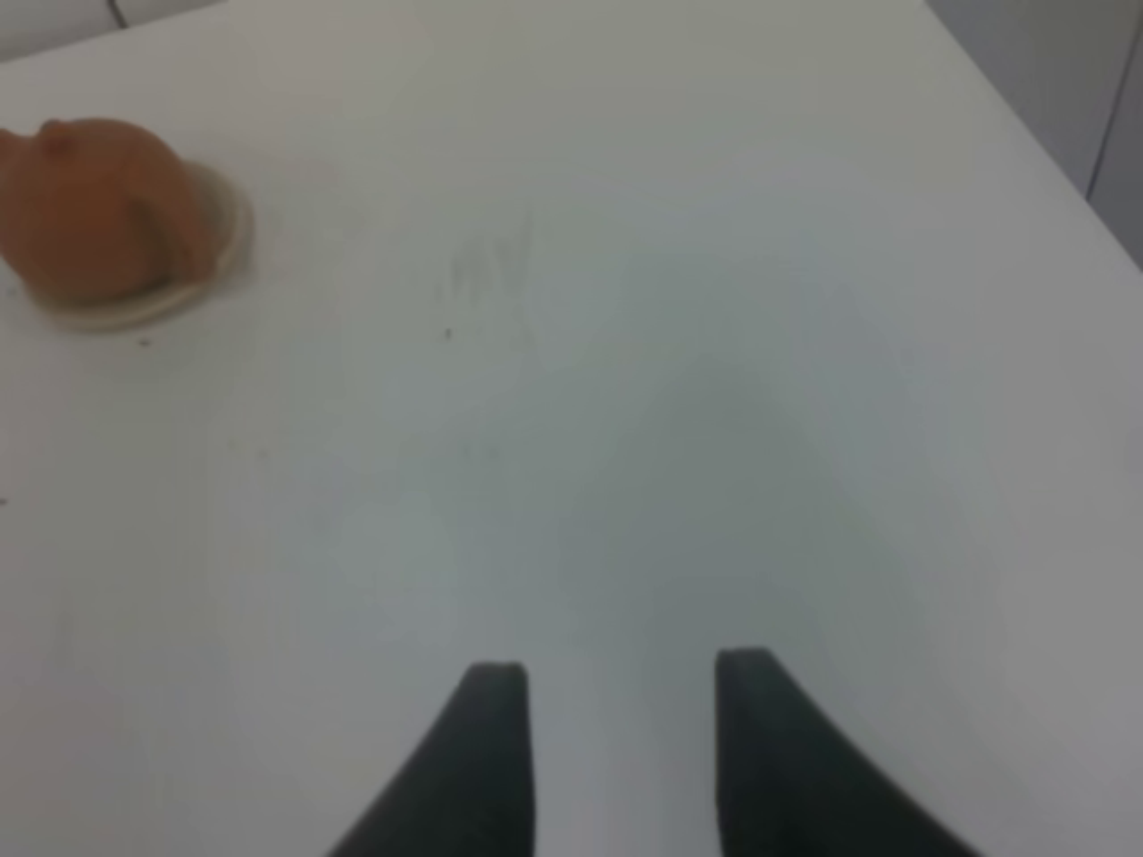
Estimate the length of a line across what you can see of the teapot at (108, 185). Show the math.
Real size ≈ 8.2 cm
Edges: (108, 120), (108, 302)
Size in the image = 302 − 120 = 182 px
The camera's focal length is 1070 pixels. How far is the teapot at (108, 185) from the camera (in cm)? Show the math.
Distance from the camera = focal length × real size ÷ size in the image = 1070 × 8.2 ÷ 182 = 48.2 cm
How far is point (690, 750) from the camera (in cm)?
35.1
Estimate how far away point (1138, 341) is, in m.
0.421
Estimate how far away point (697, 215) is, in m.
0.502
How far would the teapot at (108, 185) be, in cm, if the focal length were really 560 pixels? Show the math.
Distance from the camera = focal length × real size ÷ size in the image = 560 × 8.2 ÷ 182 = 25.2 cm
